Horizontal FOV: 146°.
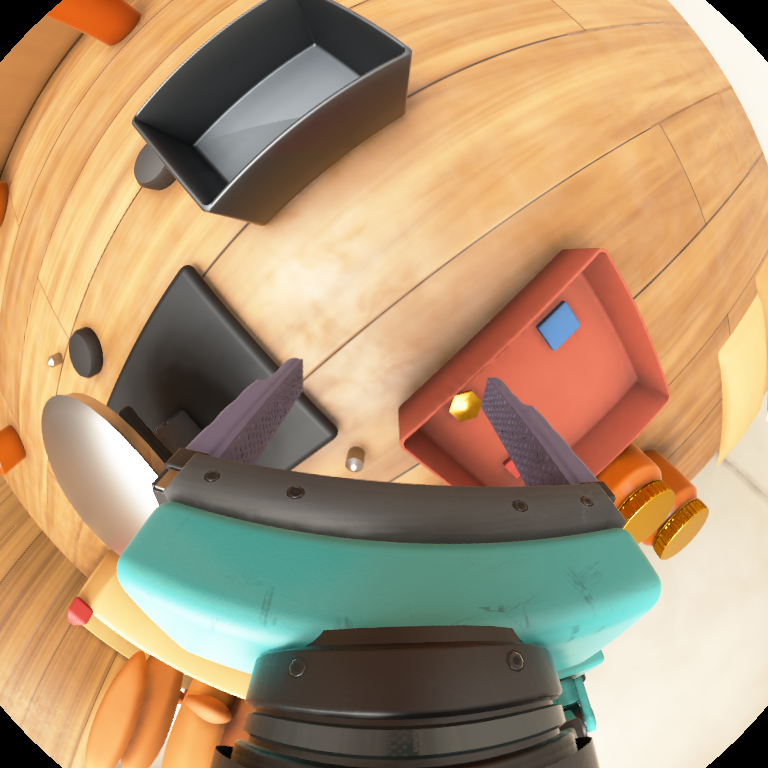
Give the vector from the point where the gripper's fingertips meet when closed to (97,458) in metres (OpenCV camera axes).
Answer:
(-0.193, 0.048, -0.080)

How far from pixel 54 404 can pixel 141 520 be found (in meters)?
0.104

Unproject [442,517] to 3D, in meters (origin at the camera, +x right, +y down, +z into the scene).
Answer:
(0.014, 0.032, 0.066)

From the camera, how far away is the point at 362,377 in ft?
0.880

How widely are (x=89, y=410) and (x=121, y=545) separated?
0.145 metres

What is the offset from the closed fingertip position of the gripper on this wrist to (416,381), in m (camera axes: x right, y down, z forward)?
(0.021, -0.002, 0.061)

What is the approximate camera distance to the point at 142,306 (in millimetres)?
242

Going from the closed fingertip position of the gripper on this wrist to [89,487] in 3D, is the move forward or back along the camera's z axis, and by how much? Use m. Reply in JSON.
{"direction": "back", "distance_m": 0.067}

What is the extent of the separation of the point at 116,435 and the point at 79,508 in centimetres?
15.1

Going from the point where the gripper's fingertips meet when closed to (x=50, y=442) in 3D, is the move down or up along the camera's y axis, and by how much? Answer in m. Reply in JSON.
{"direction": "down", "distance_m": 0.046}

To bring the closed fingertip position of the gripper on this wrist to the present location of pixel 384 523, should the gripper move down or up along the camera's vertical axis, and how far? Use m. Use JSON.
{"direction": "down", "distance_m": 0.032}

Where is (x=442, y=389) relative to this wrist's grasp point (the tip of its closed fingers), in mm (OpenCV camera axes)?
(37, 4, 18)

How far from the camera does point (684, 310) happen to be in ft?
0.749

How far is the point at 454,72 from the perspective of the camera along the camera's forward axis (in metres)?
0.160

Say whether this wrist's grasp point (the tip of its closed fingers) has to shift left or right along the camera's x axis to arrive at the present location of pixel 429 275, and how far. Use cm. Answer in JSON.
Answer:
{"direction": "right", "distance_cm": 3.0}

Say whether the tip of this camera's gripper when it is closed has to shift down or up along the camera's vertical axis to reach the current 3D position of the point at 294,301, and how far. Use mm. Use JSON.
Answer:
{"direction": "up", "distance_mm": 70}

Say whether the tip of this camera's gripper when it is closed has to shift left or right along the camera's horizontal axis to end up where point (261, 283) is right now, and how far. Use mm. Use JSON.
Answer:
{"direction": "left", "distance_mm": 114}

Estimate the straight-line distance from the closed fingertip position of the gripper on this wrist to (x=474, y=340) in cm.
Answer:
8.3

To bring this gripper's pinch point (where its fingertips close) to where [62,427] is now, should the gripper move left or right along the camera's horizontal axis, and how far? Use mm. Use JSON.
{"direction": "left", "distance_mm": 231}

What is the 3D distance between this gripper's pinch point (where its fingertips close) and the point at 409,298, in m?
0.079
